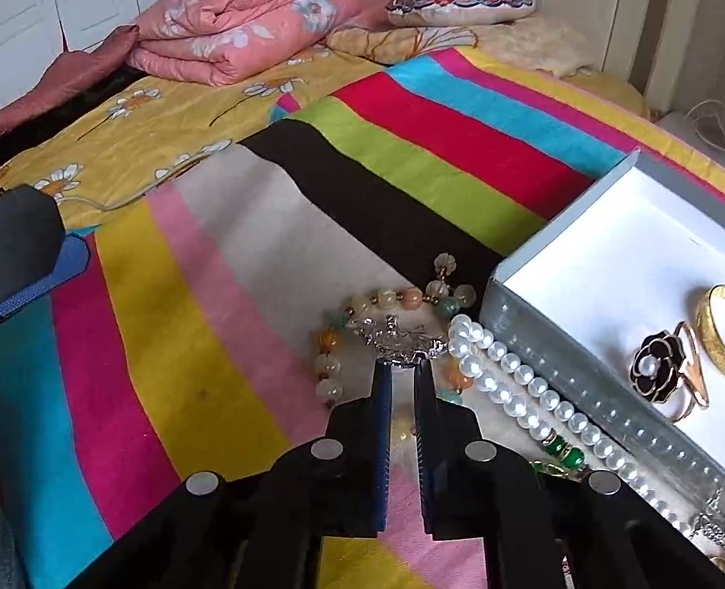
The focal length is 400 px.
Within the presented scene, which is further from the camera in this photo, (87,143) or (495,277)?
(87,143)

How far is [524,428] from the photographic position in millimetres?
132

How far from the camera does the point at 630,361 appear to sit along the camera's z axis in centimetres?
14.0

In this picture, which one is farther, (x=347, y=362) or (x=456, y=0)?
(x=456, y=0)

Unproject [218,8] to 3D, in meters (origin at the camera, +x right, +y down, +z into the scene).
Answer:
(-0.359, -0.656, 0.705)

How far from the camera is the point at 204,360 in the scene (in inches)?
6.36

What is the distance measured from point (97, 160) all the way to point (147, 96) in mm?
329

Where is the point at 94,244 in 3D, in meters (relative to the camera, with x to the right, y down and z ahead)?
(-0.181, -0.031, 0.220)

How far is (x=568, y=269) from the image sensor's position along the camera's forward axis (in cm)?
17.5

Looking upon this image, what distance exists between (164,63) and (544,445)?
1231mm

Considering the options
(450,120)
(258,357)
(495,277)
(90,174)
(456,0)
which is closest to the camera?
(495,277)

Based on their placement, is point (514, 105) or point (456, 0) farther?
point (456, 0)

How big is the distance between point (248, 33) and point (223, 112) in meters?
0.243

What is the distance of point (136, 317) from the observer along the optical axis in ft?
0.587

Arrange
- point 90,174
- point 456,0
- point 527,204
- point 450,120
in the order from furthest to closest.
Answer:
point 456,0
point 90,174
point 450,120
point 527,204

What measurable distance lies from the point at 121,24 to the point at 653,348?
2.194 meters

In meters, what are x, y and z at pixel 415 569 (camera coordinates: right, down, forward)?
(0.015, 0.090, 0.105)

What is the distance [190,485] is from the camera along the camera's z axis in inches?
2.64

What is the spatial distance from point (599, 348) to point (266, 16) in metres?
1.009

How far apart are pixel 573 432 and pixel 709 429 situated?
70mm

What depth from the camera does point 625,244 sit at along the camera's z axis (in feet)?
0.600

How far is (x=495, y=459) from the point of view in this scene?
71 millimetres

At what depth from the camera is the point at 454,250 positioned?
192mm
